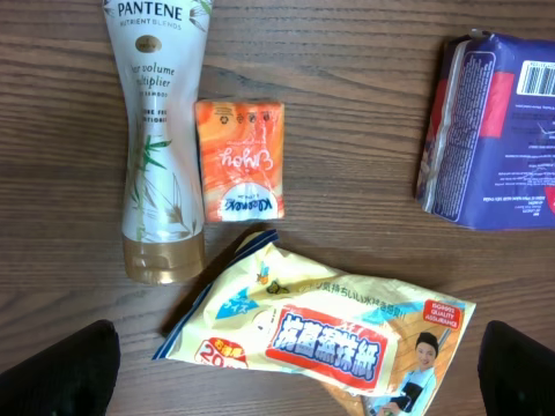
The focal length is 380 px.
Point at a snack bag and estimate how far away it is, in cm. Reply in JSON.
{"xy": [289, 317], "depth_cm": 26.8}
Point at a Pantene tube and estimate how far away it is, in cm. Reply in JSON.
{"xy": [156, 28], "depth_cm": 17.6}
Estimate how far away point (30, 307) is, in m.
0.26
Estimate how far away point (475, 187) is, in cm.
24.1
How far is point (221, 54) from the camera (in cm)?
22.8
